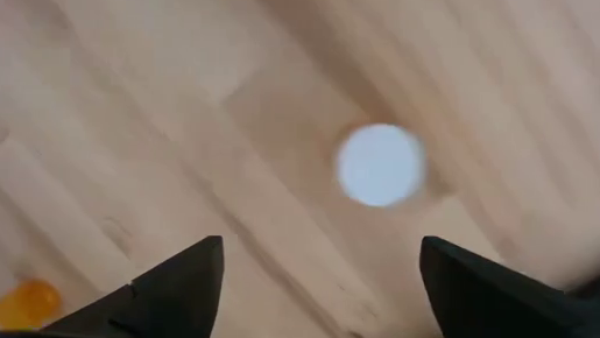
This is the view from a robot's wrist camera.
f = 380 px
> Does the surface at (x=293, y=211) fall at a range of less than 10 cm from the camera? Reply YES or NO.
NO
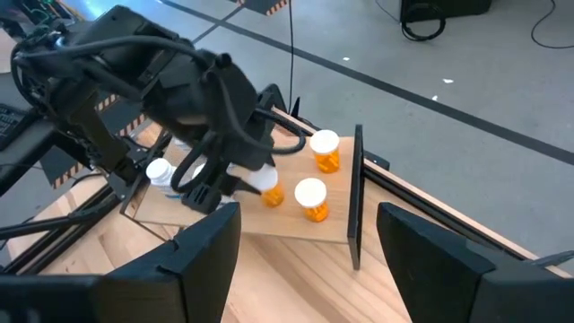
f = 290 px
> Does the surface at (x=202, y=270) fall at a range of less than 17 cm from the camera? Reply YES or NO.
YES
